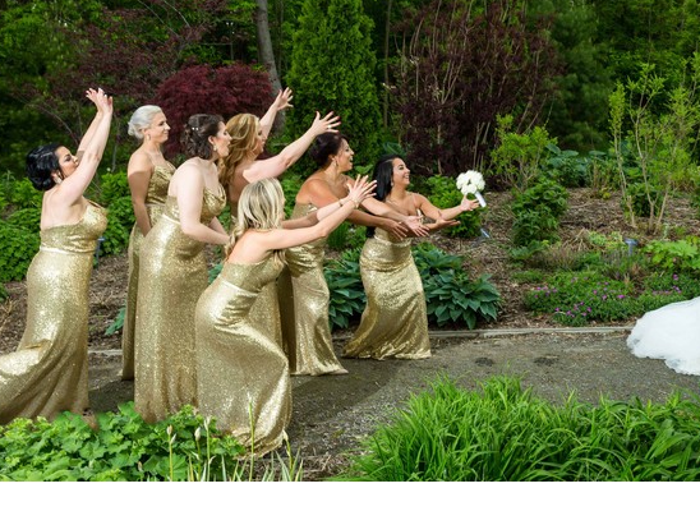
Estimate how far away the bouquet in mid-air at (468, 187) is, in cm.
803.1
